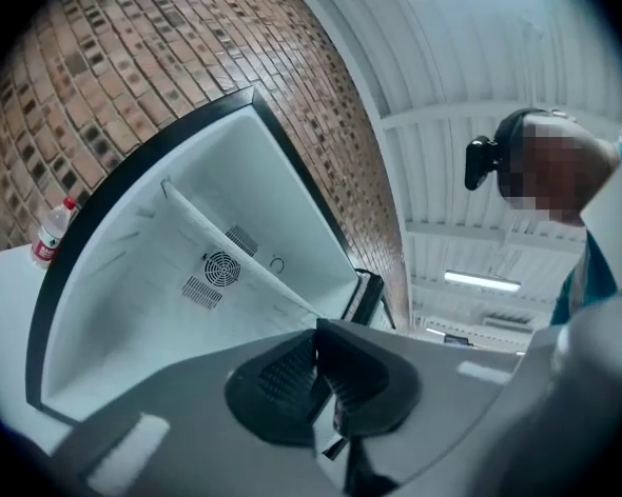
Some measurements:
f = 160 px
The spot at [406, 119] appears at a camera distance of 41 inches.
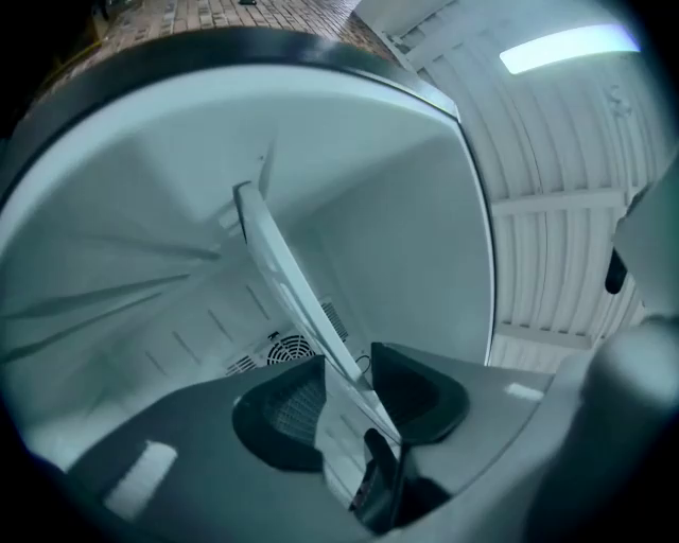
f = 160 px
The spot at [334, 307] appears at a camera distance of 10 inches.
